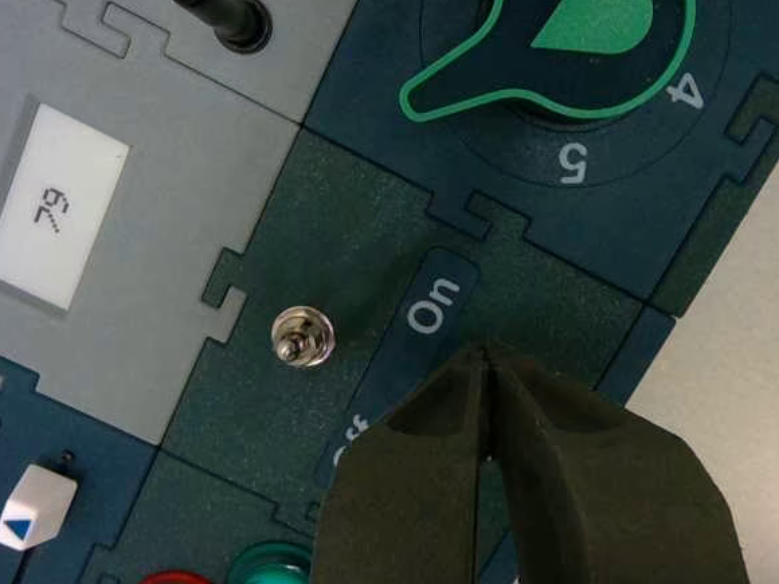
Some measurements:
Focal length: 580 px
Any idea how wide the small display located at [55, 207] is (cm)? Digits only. 2.6
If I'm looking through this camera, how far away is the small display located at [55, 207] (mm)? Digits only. 152
